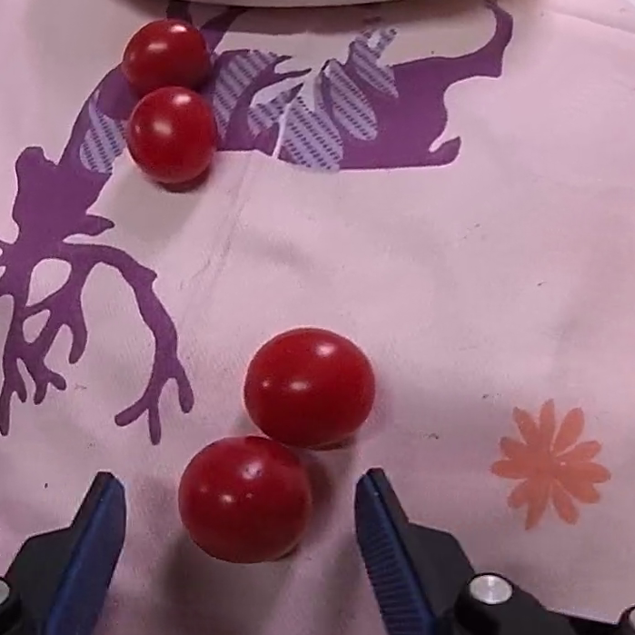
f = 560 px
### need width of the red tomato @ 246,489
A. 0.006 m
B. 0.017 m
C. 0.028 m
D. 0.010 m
C

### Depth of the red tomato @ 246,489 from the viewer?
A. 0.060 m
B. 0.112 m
B

